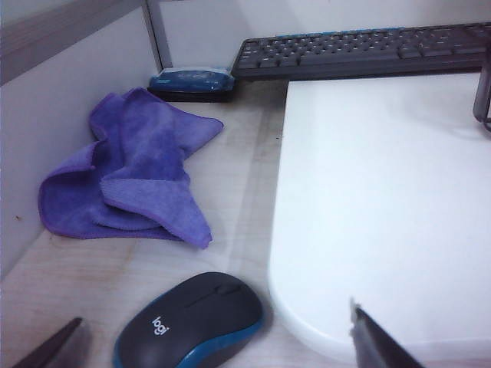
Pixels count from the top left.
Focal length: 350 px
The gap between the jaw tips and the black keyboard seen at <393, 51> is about 41 centimetres.
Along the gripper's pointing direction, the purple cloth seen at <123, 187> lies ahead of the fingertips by 20 centimetres.
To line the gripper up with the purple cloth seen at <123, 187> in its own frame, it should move 10 centimetres left and 7 centimetres down.
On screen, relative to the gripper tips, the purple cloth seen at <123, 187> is higher.
